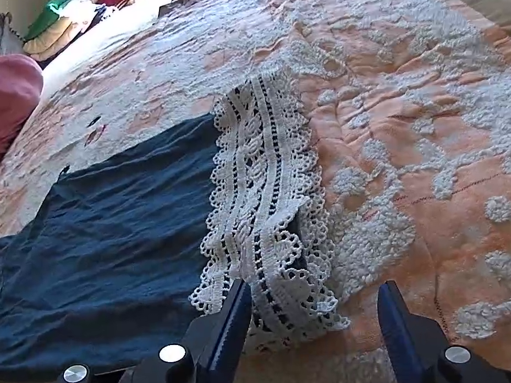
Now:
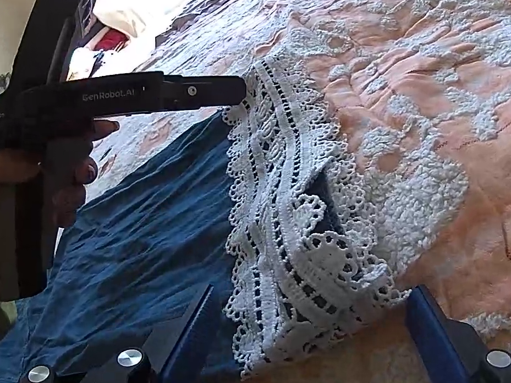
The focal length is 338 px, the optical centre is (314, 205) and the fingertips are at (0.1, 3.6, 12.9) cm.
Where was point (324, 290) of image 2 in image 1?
[288, 312]
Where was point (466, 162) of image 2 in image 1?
[417, 218]
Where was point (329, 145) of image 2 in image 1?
[307, 181]
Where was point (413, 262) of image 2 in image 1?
[355, 292]
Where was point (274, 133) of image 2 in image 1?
[259, 153]
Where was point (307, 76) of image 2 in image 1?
[298, 99]
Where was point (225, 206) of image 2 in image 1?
[204, 210]
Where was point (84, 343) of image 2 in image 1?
[63, 311]
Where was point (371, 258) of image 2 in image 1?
[323, 289]
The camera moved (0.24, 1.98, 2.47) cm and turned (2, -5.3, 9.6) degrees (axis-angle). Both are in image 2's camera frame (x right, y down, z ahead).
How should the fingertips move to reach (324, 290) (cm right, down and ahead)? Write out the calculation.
In image 1: (288, 312)
Lens distortion: small
With the camera's turn undone = (288, 312) rotated by (-2, 5.3, -9.6) degrees = (338, 325)
Shift in y = 325 - 290 = 35 px
Pixels from centre = 325 - 205 = 120 px
Depth = (focal length · move down - pixels from centre · move ahead) / shift = (338 · 1.98 - 120 · 2.47) / 35 = (669.24 - 296.4) / 35 = 372.84 / 35 = 10.7 cm
Right of the camera = (x - centre x) · depth / focal length = (324 - 314) · 10.7 / 338 = 0.3 cm
Down from the camera = (y - centre y) · depth / focal length = (290 - 205) · 10.7 / 338 = 2.7 cm
Offset = (right, down, depth) - fingertips = (0.3, 2.7, 10.7) - (0.1, 3.6, 12.9) = (0.2, -0.9, -2.2) cm
Between the fingers? maybe
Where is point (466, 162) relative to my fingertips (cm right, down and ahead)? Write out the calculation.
In image 1: (417, 218)
Lens distortion: large, but it mostly cancels out here
With the camera's turn undone = (417, 218) rotated by (-2, 5.3, -9.6) degrees = (454, 210)
Shift in y = 210 - 162 = 48 px
Pixels from centre = 210 - 205 = 5 px
Depth = (focal length · move down - pixels from centre · move ahead) / shift = (338 · 1.98 - 5 · 2.47) / 48 = (669.24 - 12.35) / 48 = 656.89 / 48 = 13.7 cm
Right of the camera ≈ 6.6 cm
Down from the camera ≈ -1.9 cm
Offset = (right, down, depth) - fingertips = (6.6, -1.9, 13.7) - (0.1, 3.6, 12.9) = (6.5, -5.5, 0.8) cm
Between the fingers? no
